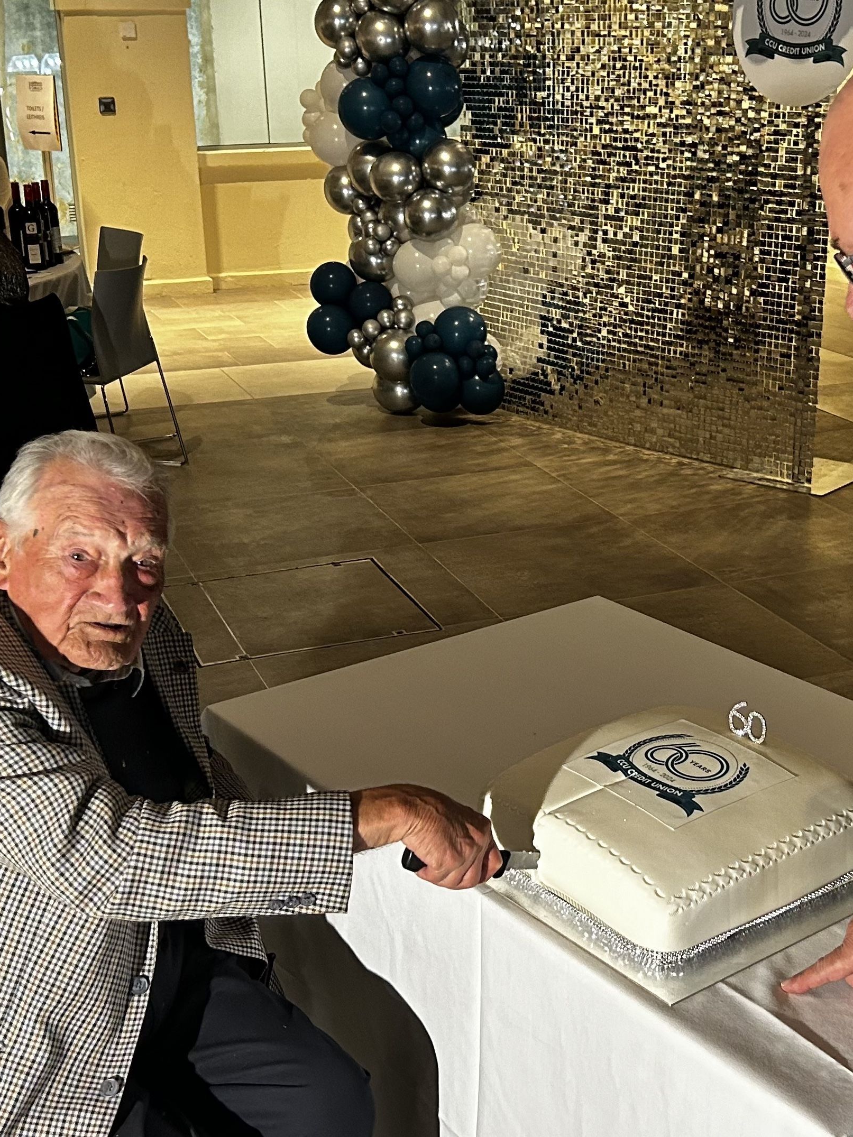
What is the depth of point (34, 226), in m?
6.34
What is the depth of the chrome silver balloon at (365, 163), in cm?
696.1
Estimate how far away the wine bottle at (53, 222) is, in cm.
653.5
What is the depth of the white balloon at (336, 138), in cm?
715.6
